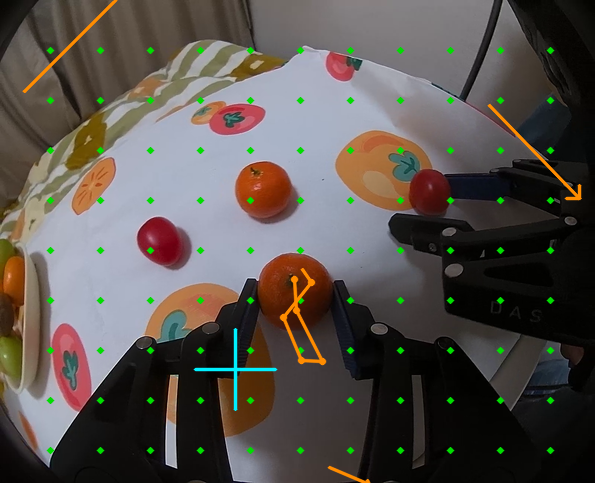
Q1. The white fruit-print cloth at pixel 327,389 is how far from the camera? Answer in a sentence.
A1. From the lens, the white fruit-print cloth at pixel 327,389 is about 9.9 cm away.

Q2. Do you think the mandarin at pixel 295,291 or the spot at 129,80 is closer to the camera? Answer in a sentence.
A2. Of the spot at 129,80 and the mandarin at pixel 295,291, the one nearer the lens is the mandarin at pixel 295,291.

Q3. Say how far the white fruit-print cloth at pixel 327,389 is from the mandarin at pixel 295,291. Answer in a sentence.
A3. A string stretched from the white fruit-print cloth at pixel 327,389 to the mandarin at pixel 295,291 would measure 6.1 cm.

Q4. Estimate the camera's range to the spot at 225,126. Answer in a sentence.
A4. The spot at 225,126 appears at a camera distance of 21.2 cm.

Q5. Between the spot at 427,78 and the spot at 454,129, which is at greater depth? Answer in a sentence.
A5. Comparing the spot at 454,129 and the spot at 427,78, the more distant object is the spot at 427,78.

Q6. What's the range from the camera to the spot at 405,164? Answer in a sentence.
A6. The distance between the lens and the spot at 405,164 is 17.3 cm.

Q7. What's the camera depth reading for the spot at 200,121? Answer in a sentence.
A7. Along the camera's viewing axis, the spot at 200,121 is 22.1 cm out.

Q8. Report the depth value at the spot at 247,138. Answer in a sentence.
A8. The z-distance from the camera to the spot at 247,138 is 19.8 cm.

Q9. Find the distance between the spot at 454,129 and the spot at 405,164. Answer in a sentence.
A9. The estimated distance from the spot at 405,164 to the spot at 454,129 is 5.5 cm.

